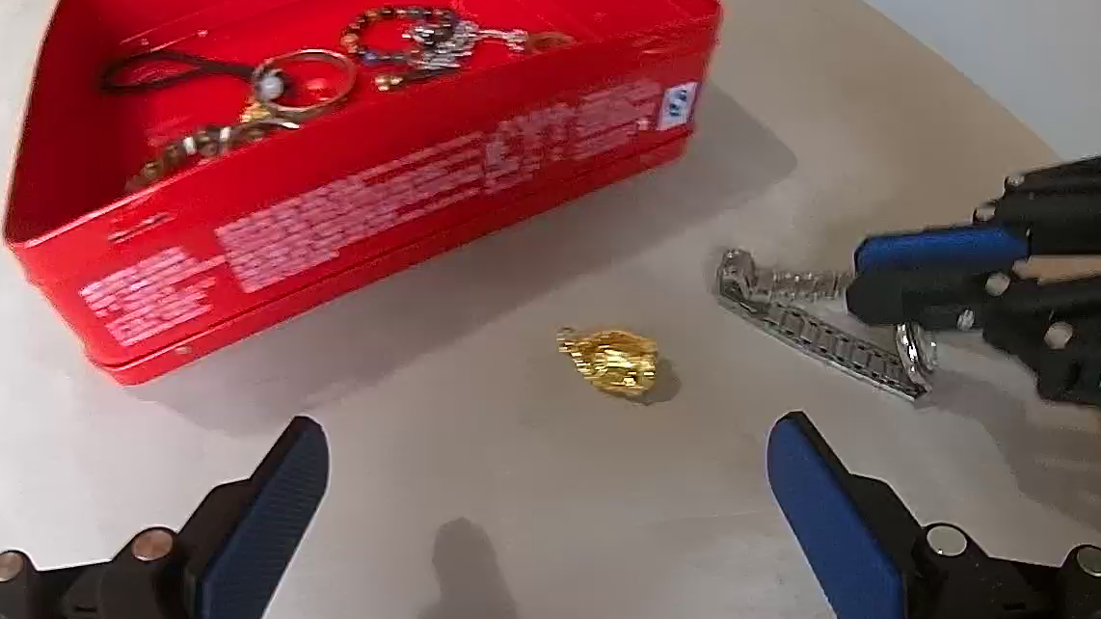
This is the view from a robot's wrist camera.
<question>With the camera held level facing north, which way from centre lies the watch at (808,320), west or east?
1. west
2. east</question>
<answer>2</answer>
<question>If you tore the picture into two strips with a vertical tear separating the watch at (808,320) from the small gold pendant at (614,360), which strip would the small gold pendant at (614,360) be on, the left or right strip?
1. left
2. right</question>
<answer>1</answer>
